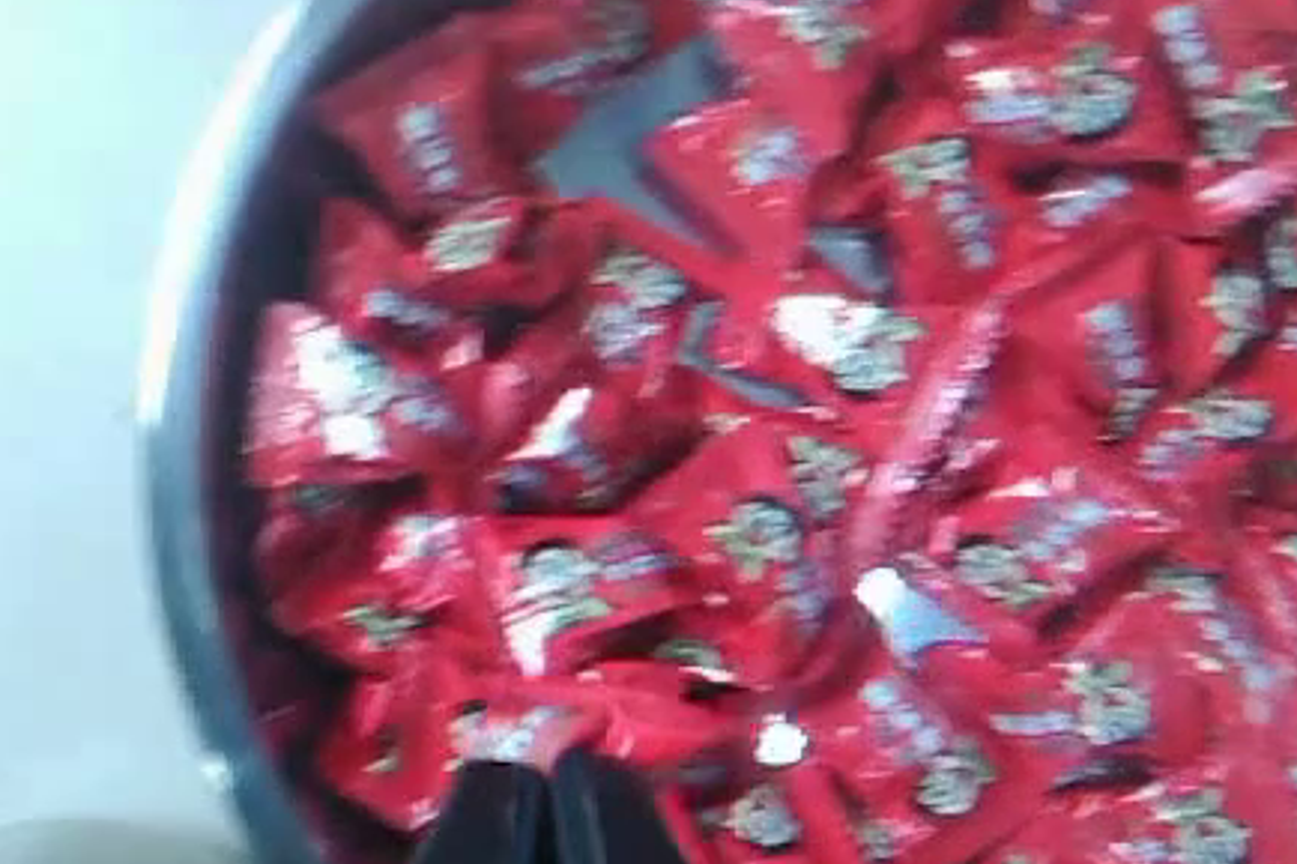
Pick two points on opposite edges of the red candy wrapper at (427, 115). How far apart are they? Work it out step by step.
Physical span ≈ 2.7 cm
Opposite edges: (395, 54), (473, 202)
Span in the image = √((473 - 395)² + (202 - 54)²) = 167 px
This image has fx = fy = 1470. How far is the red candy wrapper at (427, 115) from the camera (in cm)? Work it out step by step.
Depth = focal length · physical span / span in the image = 1470 · 2.7 / 167 = 23.8 cm
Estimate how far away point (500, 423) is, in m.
0.23
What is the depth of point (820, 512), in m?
0.24
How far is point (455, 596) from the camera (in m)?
0.24
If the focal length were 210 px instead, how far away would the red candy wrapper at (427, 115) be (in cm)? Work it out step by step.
Depth = focal length · physical span / span in the image = 210 · 2.7 / 167 = 3.4 cm
